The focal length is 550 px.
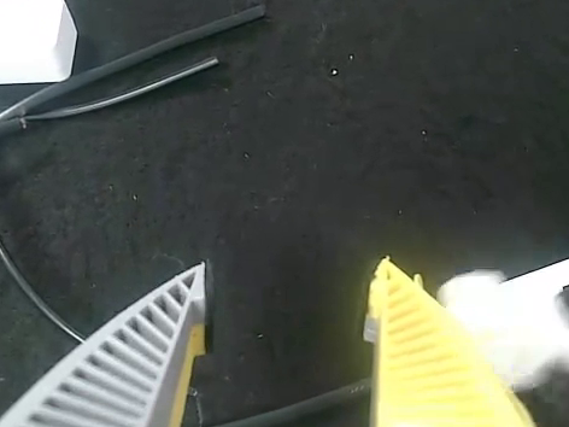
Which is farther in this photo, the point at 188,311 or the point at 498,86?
the point at 498,86

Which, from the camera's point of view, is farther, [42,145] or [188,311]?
[42,145]

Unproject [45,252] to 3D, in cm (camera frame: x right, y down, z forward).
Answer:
(-8.2, 1.3, 18.5)

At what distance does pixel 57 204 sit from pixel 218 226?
0.058 metres

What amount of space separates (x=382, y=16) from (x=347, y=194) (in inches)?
3.56

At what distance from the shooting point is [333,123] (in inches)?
8.59

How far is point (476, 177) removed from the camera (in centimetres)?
21.4

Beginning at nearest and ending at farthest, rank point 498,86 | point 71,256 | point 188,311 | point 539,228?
point 188,311 < point 71,256 < point 539,228 < point 498,86

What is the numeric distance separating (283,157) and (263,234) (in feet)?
0.108

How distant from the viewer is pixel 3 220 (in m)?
0.188

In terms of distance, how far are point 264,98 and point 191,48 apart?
3.8cm

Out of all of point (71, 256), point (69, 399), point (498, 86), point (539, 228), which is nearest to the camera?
point (69, 399)

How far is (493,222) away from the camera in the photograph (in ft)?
0.681

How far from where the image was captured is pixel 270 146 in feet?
0.692

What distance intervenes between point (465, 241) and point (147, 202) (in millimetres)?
117

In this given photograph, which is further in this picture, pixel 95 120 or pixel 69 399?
pixel 95 120

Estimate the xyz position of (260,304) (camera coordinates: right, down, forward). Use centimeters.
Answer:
(-0.8, 3.1, 18.6)

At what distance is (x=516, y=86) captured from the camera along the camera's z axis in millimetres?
234

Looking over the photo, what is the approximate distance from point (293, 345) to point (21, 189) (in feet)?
0.362

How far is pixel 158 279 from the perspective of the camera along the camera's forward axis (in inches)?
7.31

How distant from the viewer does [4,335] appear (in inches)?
6.84

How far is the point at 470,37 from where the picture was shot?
24.2 centimetres

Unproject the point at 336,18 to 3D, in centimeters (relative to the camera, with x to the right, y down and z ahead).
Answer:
(2.3, -8.5, 24.0)
